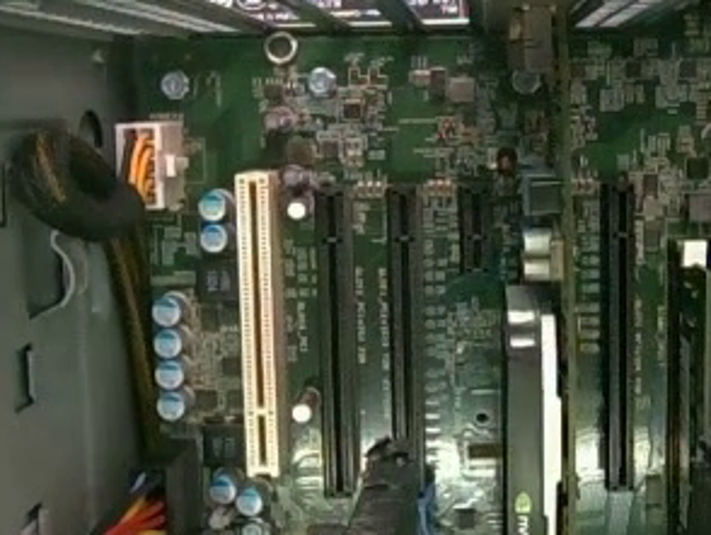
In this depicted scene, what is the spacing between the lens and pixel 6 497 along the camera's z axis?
0.756ft

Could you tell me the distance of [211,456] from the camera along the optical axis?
293mm

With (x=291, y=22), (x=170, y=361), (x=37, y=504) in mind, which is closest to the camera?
(x=37, y=504)

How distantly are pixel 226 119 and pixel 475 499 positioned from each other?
133 millimetres

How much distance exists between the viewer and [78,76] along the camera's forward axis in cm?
26.0

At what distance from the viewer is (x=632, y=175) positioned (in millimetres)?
267

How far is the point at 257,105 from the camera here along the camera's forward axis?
0.912 ft

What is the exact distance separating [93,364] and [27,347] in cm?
3.6

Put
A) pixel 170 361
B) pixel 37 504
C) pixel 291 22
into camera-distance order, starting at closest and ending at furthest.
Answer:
pixel 37 504 → pixel 291 22 → pixel 170 361

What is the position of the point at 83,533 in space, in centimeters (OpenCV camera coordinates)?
(-7.0, 6.9, 26.9)

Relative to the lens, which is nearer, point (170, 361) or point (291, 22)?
point (291, 22)

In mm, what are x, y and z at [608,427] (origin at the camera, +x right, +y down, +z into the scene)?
(74, 47, 276)

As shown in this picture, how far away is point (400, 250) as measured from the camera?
27.7 centimetres

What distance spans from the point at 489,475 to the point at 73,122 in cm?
15.3

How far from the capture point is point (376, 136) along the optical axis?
0.903 ft

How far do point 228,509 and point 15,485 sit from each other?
0.074m

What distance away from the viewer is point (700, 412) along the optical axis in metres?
0.273

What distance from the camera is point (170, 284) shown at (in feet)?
0.950

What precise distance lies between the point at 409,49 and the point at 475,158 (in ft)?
0.119

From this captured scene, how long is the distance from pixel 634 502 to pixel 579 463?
0.068 feet

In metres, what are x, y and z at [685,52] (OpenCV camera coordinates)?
(0.094, -0.061, 0.259)

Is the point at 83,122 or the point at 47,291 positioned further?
the point at 83,122
